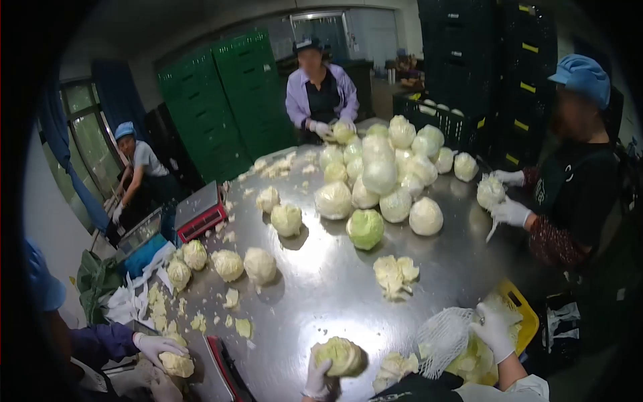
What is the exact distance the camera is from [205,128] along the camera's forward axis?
2063 millimetres

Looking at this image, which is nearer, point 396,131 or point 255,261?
point 255,261

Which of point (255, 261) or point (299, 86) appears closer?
point (255, 261)

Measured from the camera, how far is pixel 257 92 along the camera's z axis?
1.943m

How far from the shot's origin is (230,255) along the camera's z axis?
2.186ft

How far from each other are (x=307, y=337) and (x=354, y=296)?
196 millimetres

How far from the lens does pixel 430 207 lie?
2.144ft

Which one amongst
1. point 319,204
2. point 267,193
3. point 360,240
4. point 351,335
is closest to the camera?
point 351,335

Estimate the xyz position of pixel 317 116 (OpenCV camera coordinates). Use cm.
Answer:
(-17.0, -60.8, 130.4)

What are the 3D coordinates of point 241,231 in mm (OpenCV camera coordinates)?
(-471, 120, 875)

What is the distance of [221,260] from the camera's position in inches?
25.16

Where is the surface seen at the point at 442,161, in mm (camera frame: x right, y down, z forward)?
(493, -220, 914)

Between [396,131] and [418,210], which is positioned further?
[396,131]

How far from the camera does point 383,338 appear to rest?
1.616 ft

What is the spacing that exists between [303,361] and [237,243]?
22.97 inches

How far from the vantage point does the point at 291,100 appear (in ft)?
4.343

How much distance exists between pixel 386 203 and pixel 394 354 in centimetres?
50.0

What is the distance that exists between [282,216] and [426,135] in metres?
0.740

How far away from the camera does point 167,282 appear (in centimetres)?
75.8

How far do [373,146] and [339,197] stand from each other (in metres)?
0.268

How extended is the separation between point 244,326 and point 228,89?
2.453m

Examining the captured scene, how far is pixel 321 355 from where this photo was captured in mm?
371

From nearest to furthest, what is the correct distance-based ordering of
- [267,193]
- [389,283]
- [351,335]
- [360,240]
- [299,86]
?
1. [351,335]
2. [389,283]
3. [360,240]
4. [267,193]
5. [299,86]
